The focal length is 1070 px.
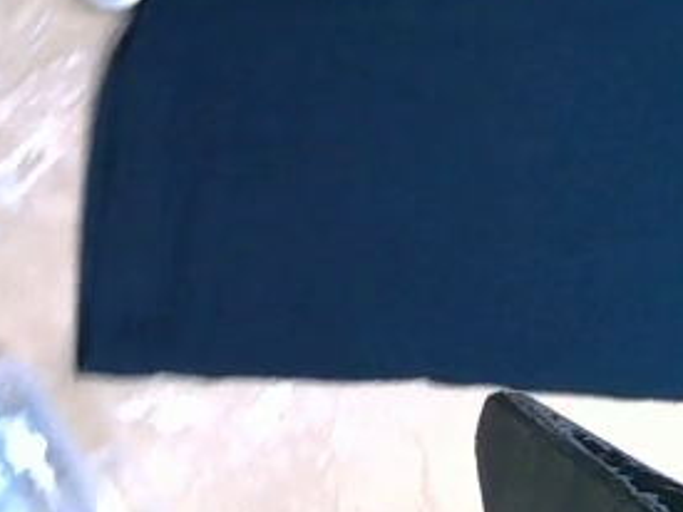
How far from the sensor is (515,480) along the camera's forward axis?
0.133 meters

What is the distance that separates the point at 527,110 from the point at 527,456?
33.9 cm

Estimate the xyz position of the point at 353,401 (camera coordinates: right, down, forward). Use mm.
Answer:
(4, 60, 447)

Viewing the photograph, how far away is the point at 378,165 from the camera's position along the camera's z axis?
430 mm

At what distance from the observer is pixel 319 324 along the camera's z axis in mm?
431

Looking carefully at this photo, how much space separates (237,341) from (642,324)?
18.9cm

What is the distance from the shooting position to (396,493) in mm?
462

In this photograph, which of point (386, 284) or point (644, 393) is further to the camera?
point (644, 393)

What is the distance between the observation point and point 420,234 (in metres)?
0.443

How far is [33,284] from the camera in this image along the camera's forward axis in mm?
384

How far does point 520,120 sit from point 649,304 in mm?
108

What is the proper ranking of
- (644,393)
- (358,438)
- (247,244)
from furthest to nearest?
(644,393), (358,438), (247,244)

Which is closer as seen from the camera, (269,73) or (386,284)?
(269,73)

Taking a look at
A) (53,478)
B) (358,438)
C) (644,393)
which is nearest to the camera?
(53,478)

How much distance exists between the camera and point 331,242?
0.427 metres

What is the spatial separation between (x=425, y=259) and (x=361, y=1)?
0.107 m

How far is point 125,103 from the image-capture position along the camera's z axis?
38.5 cm

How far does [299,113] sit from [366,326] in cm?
9.1

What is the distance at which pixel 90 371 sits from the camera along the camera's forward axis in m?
0.397

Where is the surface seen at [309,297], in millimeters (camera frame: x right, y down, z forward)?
(-14, 16, 427)

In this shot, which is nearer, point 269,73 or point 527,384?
point 269,73

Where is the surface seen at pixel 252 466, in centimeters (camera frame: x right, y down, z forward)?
(-3.7, 8.4, 43.2)

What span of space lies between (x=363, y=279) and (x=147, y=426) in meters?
0.103
